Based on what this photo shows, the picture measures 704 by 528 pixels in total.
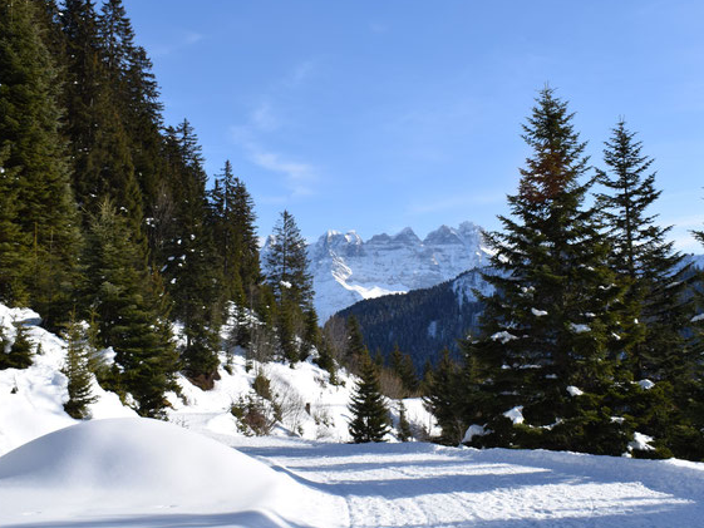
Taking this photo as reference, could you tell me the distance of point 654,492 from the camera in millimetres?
8402

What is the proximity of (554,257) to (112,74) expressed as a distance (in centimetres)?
4626

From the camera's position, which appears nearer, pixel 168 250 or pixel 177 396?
pixel 177 396

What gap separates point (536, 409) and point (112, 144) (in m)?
36.9

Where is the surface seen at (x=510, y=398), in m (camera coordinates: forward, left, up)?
(16.14, -5.11, -4.30)

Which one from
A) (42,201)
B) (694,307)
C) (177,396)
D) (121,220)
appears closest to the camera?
(694,307)

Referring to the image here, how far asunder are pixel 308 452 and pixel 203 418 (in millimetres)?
14661

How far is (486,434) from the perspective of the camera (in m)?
16.8

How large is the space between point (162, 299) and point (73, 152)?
40.1ft

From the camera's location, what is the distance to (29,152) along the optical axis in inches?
834

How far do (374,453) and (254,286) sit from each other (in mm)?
51687

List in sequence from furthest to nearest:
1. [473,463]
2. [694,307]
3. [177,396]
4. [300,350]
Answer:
1. [300,350]
2. [177,396]
3. [694,307]
4. [473,463]

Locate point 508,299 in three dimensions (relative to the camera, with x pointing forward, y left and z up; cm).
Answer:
(1673, -530, -117)

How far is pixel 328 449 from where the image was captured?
64.6 ft

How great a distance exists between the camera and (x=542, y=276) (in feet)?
52.5

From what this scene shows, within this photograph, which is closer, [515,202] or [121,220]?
[515,202]

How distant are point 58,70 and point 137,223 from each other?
16.1 m

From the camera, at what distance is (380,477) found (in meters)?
11.9

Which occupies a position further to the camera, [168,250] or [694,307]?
[168,250]

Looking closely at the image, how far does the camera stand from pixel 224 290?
53.3m

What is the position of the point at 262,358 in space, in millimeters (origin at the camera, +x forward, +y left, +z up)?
(50399, 8670, -9186)

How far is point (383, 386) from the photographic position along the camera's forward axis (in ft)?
217

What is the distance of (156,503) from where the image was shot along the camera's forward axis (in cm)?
708
